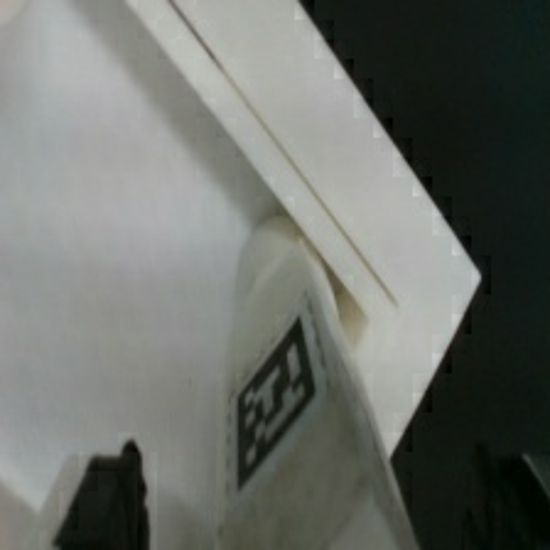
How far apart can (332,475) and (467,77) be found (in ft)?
0.372

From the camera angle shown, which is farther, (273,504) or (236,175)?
(236,175)

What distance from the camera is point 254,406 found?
0.089 metres

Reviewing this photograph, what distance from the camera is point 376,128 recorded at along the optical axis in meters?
0.113

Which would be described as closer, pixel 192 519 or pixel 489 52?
pixel 489 52

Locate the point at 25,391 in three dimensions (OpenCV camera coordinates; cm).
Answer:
(-9.5, 2.5, 14.6)

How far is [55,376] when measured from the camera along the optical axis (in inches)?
5.73

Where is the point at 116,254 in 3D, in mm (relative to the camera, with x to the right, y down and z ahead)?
(-58, -3, 139)

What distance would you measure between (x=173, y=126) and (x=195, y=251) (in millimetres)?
26

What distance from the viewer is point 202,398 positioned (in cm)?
15.3

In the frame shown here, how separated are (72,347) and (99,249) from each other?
2.5 centimetres

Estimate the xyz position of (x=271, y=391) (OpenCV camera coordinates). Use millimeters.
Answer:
(-2, 15, 88)

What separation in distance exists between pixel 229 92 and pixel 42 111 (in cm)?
6.7

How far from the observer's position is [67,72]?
12.5 cm

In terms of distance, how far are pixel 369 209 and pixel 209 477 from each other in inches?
3.61

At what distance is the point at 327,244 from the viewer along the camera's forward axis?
4.67 inches

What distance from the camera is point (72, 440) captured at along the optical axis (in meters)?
0.151

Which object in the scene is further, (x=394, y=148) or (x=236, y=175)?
(x=236, y=175)

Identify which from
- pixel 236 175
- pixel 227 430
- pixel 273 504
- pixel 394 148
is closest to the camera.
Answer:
pixel 273 504

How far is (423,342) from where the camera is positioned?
129 mm

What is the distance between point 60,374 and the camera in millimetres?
145

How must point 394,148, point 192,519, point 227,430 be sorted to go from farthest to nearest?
point 192,519 > point 394,148 > point 227,430
